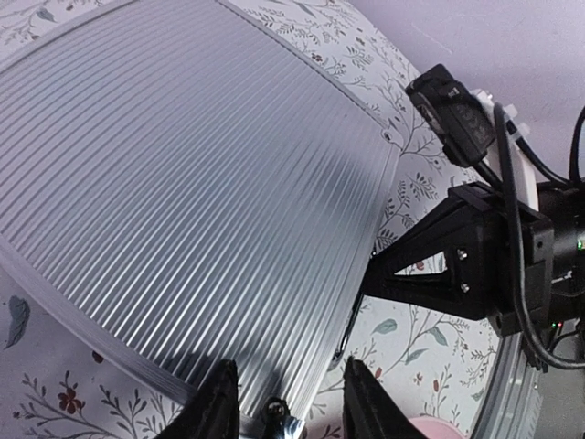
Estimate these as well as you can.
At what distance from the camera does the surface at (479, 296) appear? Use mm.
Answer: 147 mm
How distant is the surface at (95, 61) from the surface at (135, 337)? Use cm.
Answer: 12.3 cm
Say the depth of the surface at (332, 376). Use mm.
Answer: 178 mm
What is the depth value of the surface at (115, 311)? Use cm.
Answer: 8.7 cm
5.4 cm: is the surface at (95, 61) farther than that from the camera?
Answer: Yes
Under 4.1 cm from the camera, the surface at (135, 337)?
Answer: No
